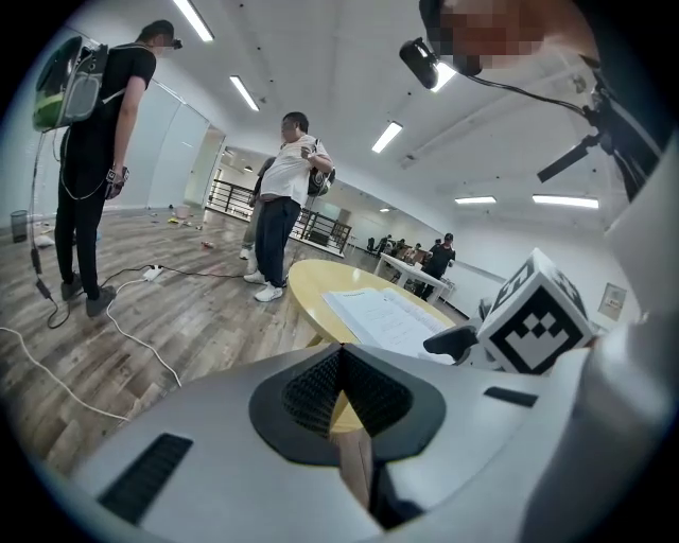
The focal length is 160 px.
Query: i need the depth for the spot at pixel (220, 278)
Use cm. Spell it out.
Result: One hundred thirty-seven centimetres.
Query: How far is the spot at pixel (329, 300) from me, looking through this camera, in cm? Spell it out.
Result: Thirty-one centimetres.
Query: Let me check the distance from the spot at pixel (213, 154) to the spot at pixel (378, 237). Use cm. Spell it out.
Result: Six hundred eighteen centimetres.
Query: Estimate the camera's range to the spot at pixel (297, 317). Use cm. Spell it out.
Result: One hundred thirty-seven centimetres.
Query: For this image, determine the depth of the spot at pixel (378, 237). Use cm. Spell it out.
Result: Six hundred centimetres.
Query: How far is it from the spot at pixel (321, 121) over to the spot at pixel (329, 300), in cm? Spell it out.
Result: Five hundred thirty-seven centimetres.
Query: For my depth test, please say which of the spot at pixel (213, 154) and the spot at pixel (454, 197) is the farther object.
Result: The spot at pixel (454, 197).
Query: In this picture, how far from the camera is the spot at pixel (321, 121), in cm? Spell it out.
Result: Three hundred fifty-seven centimetres.
